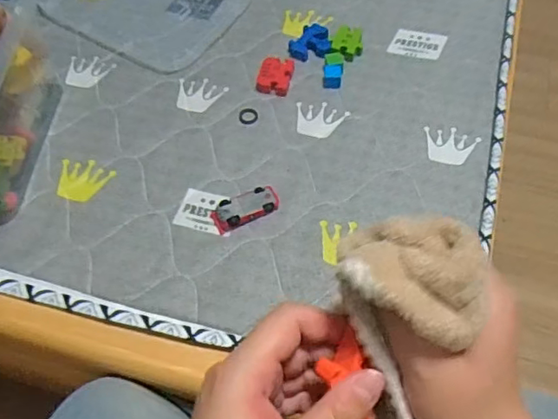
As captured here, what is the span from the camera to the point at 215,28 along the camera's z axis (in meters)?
0.760

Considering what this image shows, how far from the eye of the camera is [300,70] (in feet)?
2.365

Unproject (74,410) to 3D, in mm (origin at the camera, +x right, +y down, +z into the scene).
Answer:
(-190, 188, 521)

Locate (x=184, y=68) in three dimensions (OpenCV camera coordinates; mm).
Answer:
(-123, -183, 727)

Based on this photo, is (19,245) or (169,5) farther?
(169,5)

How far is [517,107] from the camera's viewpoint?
4.163 feet

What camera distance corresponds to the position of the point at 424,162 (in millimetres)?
641

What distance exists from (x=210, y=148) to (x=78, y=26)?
0.282 m

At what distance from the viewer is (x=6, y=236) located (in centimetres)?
61.4

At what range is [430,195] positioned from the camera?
61.6cm

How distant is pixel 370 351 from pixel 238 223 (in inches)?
14.74

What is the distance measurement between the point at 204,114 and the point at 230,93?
4.7 cm

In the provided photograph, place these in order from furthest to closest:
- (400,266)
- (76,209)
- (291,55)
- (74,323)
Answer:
(291,55) → (76,209) → (74,323) → (400,266)

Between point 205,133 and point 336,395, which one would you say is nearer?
point 336,395

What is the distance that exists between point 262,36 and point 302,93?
0.379 ft

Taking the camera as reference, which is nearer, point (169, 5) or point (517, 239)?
point (169, 5)

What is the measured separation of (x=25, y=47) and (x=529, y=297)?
0.925 m

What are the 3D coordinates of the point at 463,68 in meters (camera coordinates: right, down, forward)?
(0.233, -0.178, 0.709)

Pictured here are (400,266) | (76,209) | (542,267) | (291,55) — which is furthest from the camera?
(542,267)

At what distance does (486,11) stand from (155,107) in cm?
45.8

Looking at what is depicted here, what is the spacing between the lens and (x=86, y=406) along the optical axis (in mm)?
523

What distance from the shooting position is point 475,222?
59.6 cm

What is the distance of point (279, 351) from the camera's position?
24.8 cm
